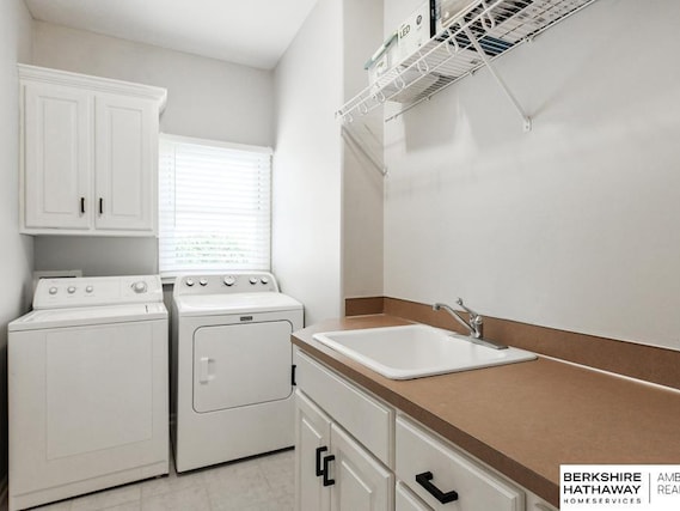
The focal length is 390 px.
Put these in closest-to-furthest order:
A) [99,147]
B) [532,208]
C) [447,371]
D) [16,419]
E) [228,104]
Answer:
1. [447,371]
2. [532,208]
3. [16,419]
4. [99,147]
5. [228,104]

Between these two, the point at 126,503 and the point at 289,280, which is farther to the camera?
the point at 289,280

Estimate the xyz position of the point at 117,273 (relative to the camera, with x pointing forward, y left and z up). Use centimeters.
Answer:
(279, 154, -12)

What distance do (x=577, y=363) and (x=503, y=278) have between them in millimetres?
365

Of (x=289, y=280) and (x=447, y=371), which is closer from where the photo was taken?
(x=447, y=371)

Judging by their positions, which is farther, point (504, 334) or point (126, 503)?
point (126, 503)

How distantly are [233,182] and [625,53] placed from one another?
268cm

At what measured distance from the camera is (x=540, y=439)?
702mm

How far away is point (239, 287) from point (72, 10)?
2.04 metres

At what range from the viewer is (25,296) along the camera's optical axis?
2402 mm

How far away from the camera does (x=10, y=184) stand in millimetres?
2143

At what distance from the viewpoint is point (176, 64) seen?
9.87ft

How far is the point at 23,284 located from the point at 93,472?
114 centimetres

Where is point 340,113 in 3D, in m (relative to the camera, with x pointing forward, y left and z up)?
(2.00, 0.00, 0.72)

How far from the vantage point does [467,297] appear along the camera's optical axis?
1.56 meters

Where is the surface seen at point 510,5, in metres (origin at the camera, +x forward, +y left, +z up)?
(1.12, -0.49, 0.72)

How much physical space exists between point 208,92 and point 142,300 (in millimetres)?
1665

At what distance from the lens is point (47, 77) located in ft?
7.60

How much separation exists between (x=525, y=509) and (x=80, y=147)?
2762mm

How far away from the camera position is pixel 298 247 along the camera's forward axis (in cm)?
270

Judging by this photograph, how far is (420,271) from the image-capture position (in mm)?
1850

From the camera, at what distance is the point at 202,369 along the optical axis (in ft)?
7.48

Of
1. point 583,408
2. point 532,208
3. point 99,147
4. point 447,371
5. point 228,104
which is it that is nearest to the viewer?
point 583,408
